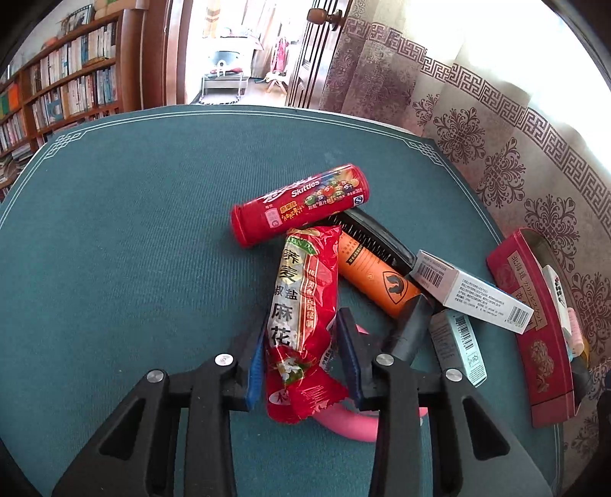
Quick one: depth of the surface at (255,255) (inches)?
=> 6.4 inches
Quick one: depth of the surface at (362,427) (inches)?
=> 3.8 inches
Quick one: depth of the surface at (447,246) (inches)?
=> 8.6 inches
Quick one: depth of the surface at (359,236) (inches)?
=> 6.6 inches
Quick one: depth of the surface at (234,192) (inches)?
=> 7.6 inches
